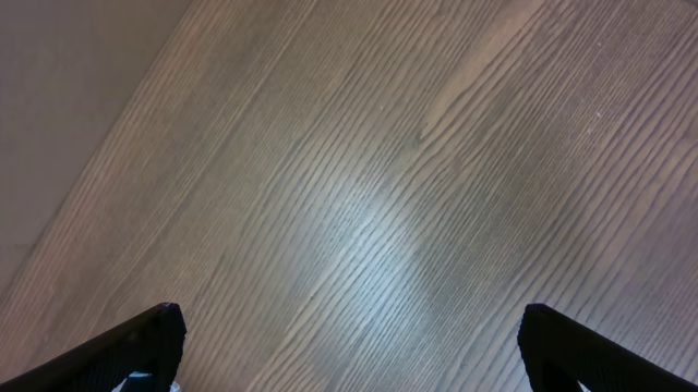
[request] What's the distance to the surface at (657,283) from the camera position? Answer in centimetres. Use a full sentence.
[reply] The camera is separated from the surface at (657,283) by 33.1 cm.
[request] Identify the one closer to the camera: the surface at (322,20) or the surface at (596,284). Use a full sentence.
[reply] Measured from the camera, the closer of the surface at (322,20) and the surface at (596,284) is the surface at (596,284).
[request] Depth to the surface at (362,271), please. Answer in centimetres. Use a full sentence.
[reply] The camera is separated from the surface at (362,271) by 39.5 cm.
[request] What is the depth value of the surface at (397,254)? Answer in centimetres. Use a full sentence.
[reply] The surface at (397,254) lies at roughly 38.9 cm from the camera.
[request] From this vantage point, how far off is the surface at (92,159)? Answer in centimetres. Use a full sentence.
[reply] The image puts the surface at (92,159) at a depth of 49.9 cm.
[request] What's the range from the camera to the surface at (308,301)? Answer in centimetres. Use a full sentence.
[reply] The surface at (308,301) lies at roughly 40.5 cm from the camera.
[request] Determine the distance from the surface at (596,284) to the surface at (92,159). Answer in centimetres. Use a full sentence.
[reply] A straight line from the surface at (596,284) to the surface at (92,159) would be 64.1 cm long.
